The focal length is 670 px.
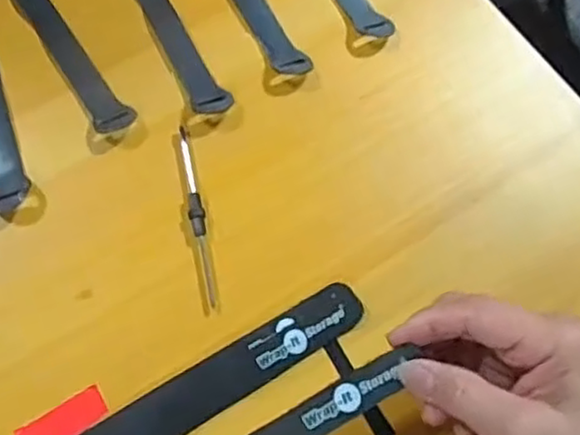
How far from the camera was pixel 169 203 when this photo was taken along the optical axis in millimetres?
403

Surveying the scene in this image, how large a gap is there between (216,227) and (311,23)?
0.159 meters

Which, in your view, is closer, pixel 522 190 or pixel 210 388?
pixel 210 388

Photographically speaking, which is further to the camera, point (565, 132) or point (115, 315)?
point (565, 132)

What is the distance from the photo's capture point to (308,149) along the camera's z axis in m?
0.430

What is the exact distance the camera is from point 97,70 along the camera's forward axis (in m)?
0.429

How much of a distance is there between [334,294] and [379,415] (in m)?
0.068

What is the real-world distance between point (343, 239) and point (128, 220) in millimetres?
131

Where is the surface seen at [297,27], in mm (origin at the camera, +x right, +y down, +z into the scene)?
(5, -131, 449)

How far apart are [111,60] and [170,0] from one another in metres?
0.061

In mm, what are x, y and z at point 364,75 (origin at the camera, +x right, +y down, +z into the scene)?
(49, -96, 443)

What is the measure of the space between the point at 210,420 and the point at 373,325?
10.4 cm

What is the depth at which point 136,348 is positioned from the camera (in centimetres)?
37.5

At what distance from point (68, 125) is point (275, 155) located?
0.135m

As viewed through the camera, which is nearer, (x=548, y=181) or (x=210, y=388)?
(x=210, y=388)

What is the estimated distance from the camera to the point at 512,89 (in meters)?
0.439

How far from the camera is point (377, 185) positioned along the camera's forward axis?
16.78 inches

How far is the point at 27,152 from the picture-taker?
1.337ft

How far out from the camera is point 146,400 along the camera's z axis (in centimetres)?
36.8

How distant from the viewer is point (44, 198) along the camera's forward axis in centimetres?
39.7

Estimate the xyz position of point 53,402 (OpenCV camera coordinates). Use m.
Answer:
(-0.129, 0.100, 0.363)
